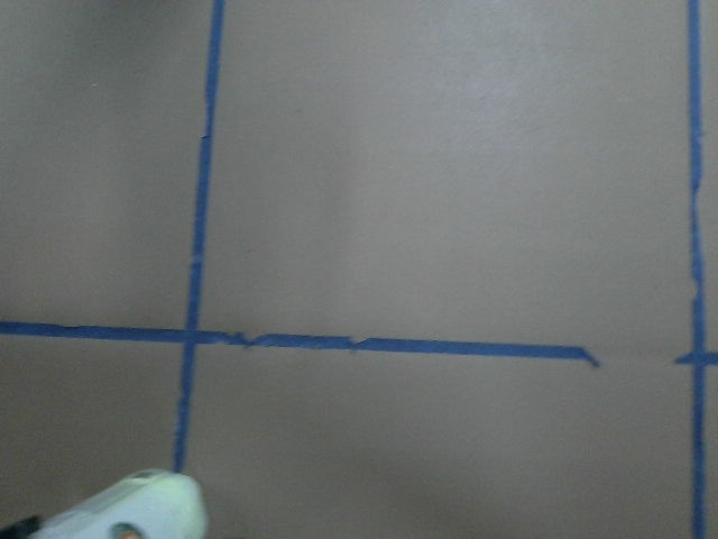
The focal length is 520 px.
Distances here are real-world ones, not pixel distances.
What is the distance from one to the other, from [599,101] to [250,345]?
34.4 cm

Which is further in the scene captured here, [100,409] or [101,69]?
[101,69]

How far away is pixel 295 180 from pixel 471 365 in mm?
203

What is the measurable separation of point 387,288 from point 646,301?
20.3cm

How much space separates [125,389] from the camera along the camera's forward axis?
0.40 m

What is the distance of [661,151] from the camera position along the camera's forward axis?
16.49 inches

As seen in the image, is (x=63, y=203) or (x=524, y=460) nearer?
(x=524, y=460)

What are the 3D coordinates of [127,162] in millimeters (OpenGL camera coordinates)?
(-191, 86, -425)

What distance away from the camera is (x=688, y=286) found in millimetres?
406

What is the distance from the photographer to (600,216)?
16.28 inches

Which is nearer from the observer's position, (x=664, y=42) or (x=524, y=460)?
(x=524, y=460)

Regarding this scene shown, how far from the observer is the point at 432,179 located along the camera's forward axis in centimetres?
41.9

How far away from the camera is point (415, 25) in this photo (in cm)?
43.5

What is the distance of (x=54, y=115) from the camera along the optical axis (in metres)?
0.43

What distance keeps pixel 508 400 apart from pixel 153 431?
27.5 cm

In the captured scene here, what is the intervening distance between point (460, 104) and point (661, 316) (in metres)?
0.23

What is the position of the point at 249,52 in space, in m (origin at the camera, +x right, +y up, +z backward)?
(-0.093, 0.181, -0.435)

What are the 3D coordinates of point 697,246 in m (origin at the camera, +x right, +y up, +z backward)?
(0.267, 0.017, -0.410)

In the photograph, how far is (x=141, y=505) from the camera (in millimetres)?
320

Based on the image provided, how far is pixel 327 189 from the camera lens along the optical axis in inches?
16.52

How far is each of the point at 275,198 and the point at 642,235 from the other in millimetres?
294
